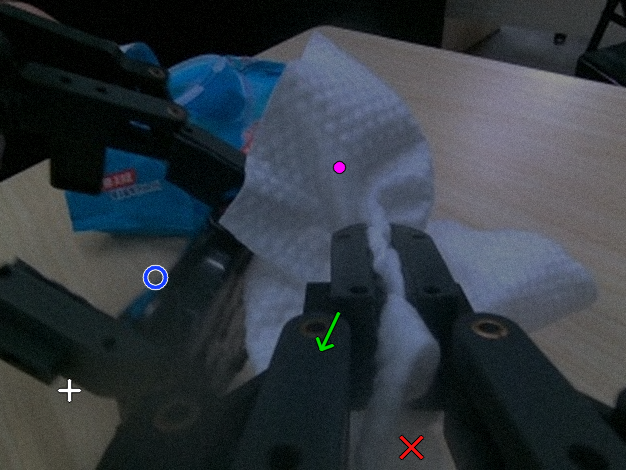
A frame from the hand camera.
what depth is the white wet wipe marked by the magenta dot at Around 10.4 cm.
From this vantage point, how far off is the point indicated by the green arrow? About 6.2 cm from the camera.
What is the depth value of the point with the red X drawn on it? Roughly 7.7 cm.
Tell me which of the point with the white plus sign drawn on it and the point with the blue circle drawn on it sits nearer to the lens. The point with the white plus sign drawn on it is the nearer one.
